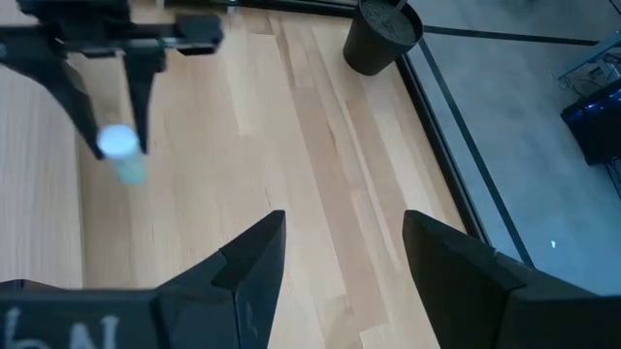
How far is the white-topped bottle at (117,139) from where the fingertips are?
20.2 centimetres
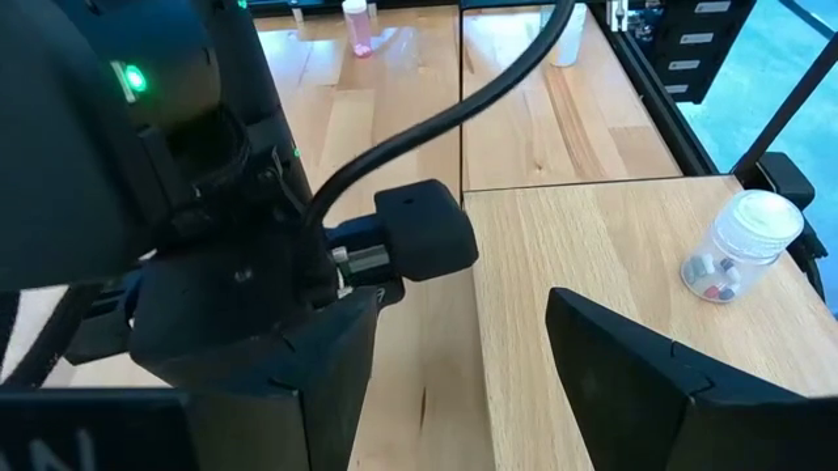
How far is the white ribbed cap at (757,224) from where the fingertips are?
18.2 centimetres
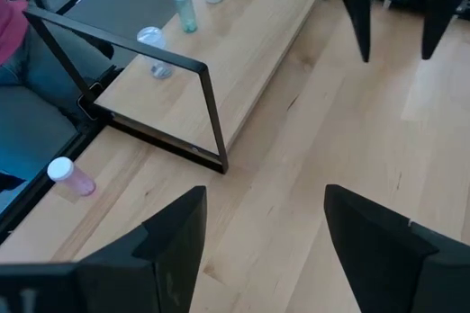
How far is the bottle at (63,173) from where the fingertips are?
30.3 centimetres
